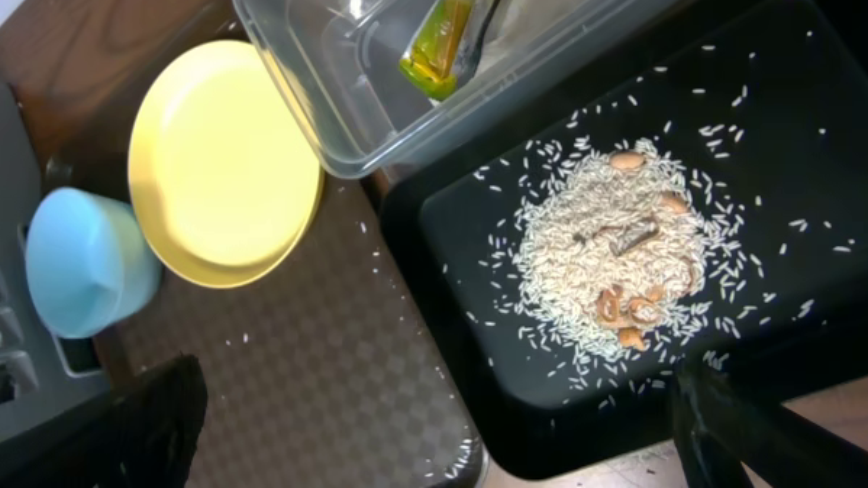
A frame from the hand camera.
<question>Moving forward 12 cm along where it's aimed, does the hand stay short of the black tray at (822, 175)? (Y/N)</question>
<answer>Y.</answer>
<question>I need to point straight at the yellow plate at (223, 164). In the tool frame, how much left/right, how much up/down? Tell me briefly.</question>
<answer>Move 16.6 cm left and 3.9 cm down.</answer>
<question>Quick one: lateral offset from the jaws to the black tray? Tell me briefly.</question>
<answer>About 19.8 cm right, I think.</answer>
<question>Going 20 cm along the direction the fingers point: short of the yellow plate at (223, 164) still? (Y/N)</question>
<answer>Y.</answer>
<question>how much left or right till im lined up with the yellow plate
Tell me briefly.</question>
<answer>Approximately 16.6 cm left.</answer>
